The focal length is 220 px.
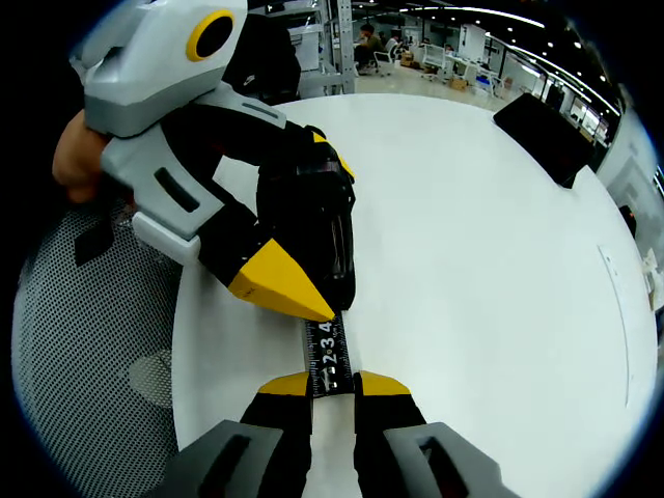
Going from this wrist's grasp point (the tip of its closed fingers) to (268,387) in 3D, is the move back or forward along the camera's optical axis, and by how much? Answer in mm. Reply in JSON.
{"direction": "back", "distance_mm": 44}

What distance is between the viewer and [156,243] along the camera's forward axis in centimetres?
6.8

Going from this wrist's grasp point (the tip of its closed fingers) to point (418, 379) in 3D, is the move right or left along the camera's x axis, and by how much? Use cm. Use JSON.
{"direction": "right", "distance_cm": 5.1}

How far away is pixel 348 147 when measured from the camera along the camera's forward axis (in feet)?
0.809

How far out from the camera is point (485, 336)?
0.423 ft

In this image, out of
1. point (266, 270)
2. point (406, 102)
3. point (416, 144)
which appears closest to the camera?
point (266, 270)

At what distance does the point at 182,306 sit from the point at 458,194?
291 millimetres

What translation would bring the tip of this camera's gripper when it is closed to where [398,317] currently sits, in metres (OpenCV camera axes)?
(0.040, -0.024, 0.018)

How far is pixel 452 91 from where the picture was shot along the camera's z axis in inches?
85.01

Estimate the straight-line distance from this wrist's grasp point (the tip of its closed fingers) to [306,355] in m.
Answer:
0.024

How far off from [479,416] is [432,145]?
0.307 meters

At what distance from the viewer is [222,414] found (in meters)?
0.114

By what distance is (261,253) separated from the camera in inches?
3.51

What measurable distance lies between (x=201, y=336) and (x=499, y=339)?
0.233 m

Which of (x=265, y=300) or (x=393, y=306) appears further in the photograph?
(x=393, y=306)

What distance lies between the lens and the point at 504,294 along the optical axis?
0.143m

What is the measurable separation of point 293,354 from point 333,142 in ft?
0.821

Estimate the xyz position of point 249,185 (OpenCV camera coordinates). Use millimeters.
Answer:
(-98, -90, 229)

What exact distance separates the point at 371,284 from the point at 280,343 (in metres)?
0.077

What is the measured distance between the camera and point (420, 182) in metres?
0.209

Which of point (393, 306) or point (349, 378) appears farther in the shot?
point (393, 306)

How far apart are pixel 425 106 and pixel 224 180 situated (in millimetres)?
398

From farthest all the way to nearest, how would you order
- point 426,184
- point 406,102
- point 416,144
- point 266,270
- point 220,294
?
point 406,102 > point 416,144 > point 426,184 > point 220,294 > point 266,270

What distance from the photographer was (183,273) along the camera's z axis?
176mm

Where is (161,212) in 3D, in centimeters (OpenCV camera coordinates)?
(-6.8, -2.0, 6.5)

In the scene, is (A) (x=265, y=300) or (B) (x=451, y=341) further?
(B) (x=451, y=341)

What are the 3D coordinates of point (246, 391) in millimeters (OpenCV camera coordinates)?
(-61, 89, 124)
